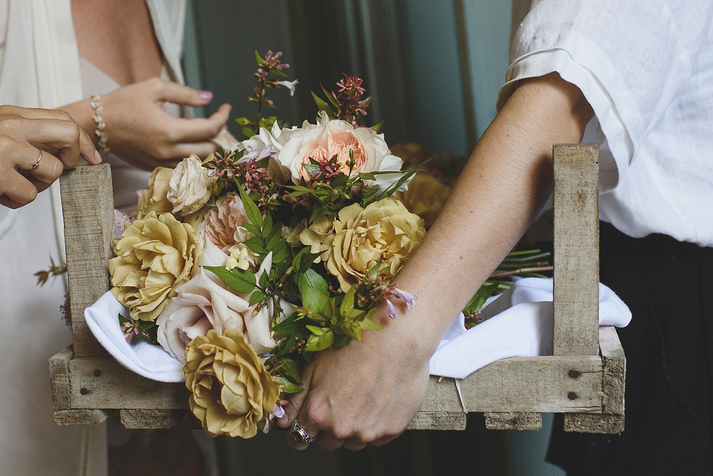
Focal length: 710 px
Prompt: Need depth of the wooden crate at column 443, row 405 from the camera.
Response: ~52.8 centimetres

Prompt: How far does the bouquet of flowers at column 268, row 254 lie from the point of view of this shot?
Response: ~53.0 centimetres

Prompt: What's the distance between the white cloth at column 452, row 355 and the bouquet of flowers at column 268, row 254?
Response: ~15.4 centimetres

